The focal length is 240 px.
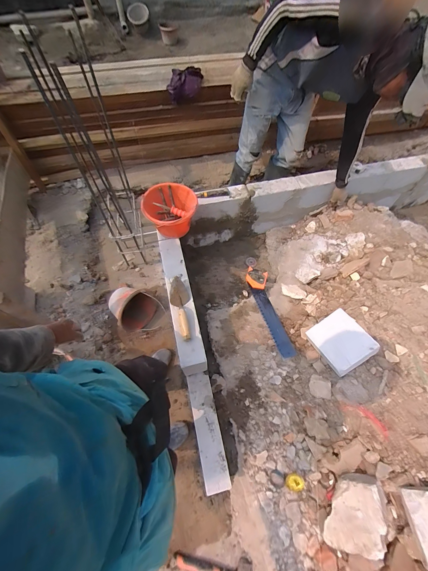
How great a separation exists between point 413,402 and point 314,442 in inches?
14.71

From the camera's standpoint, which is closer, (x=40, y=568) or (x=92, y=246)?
(x=40, y=568)

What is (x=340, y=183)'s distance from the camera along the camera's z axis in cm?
124.1

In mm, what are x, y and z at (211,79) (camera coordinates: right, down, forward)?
(-10, -1035, 1229)

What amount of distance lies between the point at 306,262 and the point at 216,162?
3.108 ft

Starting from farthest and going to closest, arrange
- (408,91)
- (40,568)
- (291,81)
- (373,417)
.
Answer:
(291,81), (373,417), (408,91), (40,568)

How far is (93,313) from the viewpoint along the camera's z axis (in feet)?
4.19

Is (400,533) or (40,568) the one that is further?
(400,533)

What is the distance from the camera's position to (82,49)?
68.53 inches

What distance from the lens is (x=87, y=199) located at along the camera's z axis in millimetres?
1450

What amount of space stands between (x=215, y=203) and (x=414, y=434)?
120.6 cm

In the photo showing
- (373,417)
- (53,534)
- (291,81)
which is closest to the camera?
(53,534)

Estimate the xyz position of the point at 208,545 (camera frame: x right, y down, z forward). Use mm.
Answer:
(-20, 1006, 943)

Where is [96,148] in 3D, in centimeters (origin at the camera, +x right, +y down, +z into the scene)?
(-66.9, -78.0, 138.7)

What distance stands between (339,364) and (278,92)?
1.19 m

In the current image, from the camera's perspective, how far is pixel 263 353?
1122 mm

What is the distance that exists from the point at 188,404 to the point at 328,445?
598mm

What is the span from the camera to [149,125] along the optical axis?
4.475ft

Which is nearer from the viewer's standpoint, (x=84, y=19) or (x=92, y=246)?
(x=92, y=246)

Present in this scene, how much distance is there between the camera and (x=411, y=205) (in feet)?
5.30

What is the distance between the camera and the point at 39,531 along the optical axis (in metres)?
0.17

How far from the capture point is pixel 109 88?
1184 millimetres

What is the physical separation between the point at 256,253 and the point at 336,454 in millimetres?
1013
